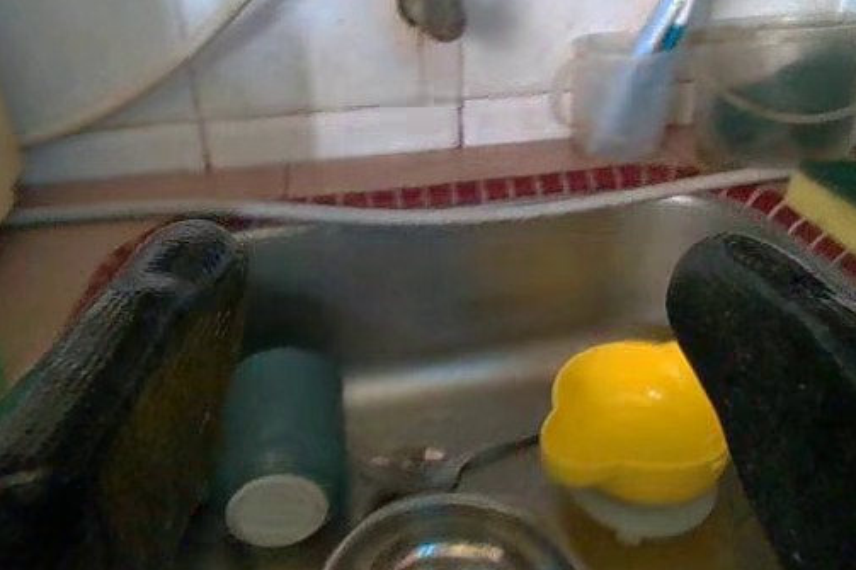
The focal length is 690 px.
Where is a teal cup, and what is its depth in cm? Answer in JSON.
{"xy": [278, 446], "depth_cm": 38.0}
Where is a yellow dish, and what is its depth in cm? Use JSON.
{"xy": [632, 429], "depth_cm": 40.9}
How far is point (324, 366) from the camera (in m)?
0.443
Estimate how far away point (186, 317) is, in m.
0.076
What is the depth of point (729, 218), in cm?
44.4
